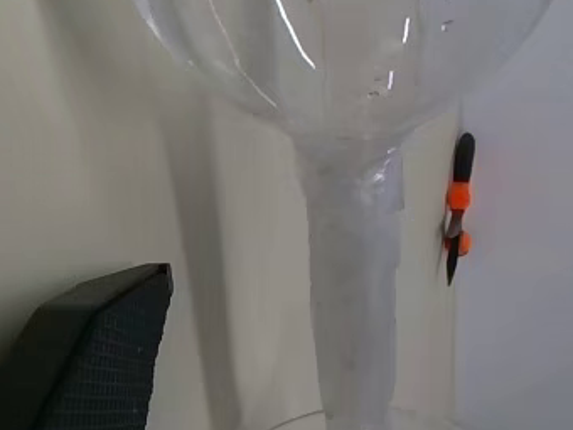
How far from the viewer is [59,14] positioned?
0.094 m

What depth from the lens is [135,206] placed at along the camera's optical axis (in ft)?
0.374

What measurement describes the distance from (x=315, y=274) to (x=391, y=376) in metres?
0.029

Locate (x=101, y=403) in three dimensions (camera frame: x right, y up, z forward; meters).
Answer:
(-0.020, -0.021, 0.074)

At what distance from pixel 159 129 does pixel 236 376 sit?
0.065 meters

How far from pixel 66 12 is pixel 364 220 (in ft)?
0.176

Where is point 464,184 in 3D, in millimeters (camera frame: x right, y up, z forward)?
(158, 27, 580)

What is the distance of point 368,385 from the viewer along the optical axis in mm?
121

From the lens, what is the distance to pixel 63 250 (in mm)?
99

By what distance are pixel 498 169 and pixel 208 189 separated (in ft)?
1.645

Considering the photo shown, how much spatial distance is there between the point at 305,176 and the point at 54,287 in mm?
41

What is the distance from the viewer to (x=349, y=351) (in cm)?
11.7

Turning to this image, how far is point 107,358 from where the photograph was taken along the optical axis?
0.075 metres

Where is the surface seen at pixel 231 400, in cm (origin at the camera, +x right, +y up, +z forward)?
(-1.2, -4.3, 15.4)

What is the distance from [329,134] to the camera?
104mm

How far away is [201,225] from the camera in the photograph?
5.25 inches

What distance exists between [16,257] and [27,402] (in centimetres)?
3.3

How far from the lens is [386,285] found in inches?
4.51
